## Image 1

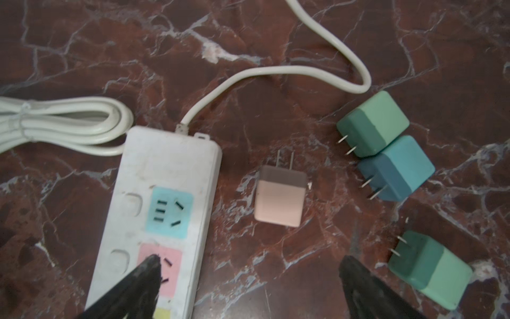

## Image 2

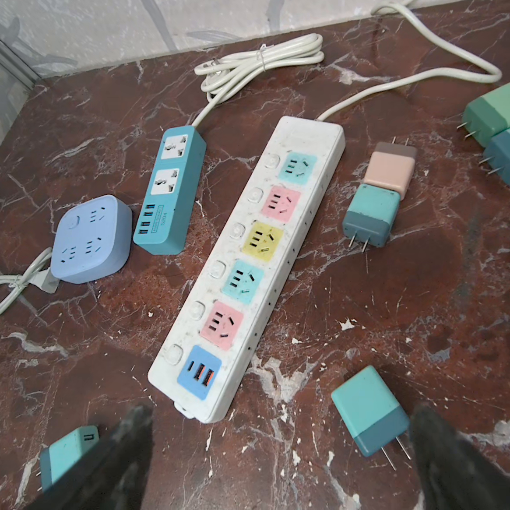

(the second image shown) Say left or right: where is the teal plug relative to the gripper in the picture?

right

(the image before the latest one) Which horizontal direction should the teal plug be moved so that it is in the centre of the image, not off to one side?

left

